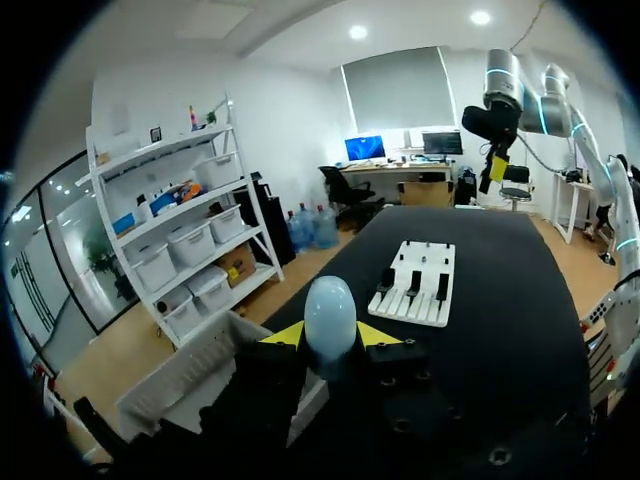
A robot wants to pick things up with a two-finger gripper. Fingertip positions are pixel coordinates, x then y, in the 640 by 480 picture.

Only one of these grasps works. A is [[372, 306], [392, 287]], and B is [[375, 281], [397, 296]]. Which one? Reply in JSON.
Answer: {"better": "B", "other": "finger_hits_object"}

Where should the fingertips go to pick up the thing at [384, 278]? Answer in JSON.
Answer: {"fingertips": [[375, 283], [399, 287]]}

